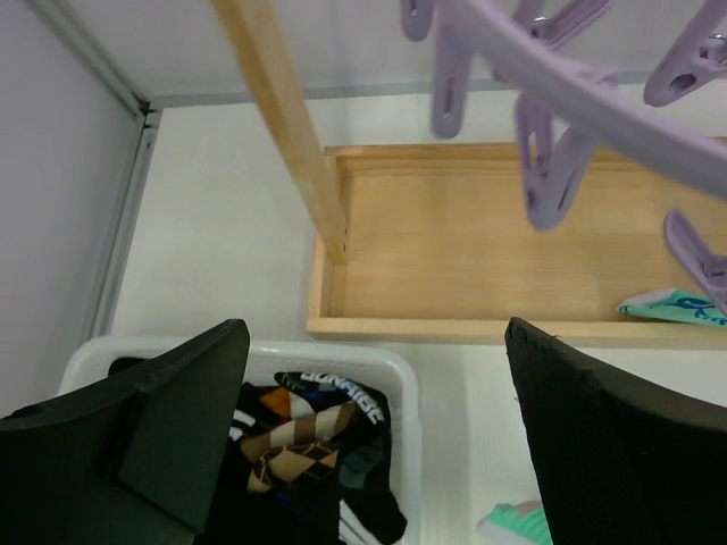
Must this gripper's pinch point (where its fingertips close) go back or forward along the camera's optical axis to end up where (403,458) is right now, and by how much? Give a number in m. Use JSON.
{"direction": "forward", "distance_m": 0.225}

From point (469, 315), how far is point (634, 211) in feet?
0.782

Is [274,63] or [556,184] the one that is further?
[274,63]

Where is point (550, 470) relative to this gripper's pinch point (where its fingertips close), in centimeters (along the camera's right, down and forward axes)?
(4.4, 3.0, -3.9)

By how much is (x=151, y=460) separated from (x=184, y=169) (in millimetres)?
617

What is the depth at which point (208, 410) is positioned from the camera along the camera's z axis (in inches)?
4.59

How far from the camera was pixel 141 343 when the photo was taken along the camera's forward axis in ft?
1.438

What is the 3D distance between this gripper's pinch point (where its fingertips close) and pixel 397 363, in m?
0.260

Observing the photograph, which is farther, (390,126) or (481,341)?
(390,126)

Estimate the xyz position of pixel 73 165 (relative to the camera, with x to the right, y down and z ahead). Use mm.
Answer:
(-404, -147, 599)

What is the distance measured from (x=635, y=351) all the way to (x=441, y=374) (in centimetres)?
21.2

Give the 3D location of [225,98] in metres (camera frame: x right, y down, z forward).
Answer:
(-0.220, -0.268, 0.675)

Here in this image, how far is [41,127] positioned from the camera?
1.800 ft

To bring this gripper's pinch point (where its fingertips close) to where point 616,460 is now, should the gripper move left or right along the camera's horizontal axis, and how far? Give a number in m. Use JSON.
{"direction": "right", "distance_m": 0.043}

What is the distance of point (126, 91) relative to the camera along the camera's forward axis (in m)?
0.674

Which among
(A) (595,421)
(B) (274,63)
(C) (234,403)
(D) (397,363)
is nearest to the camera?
(A) (595,421)

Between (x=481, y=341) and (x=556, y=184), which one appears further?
(x=481, y=341)

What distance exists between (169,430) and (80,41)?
2.257 feet

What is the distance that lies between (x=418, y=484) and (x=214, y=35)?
0.596 meters

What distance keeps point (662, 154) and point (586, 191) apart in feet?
1.540

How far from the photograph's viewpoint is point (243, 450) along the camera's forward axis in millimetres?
446

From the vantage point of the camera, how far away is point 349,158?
1.815 feet

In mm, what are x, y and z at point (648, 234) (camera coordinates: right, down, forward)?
(328, -46, 518)

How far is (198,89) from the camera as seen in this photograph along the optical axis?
2.229 ft

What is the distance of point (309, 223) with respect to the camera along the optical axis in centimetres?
58.1

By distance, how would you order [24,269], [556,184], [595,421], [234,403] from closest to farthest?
[595,421], [234,403], [556,184], [24,269]

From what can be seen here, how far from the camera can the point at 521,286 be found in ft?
1.688
